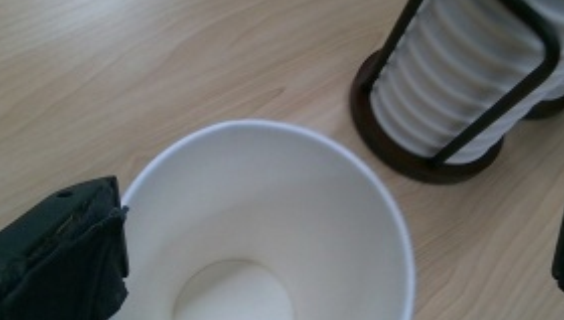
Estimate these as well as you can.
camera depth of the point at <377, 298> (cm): 14
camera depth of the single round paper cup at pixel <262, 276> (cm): 22
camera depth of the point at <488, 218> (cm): 27
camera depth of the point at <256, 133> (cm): 14
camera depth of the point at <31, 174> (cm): 23
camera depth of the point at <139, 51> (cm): 29
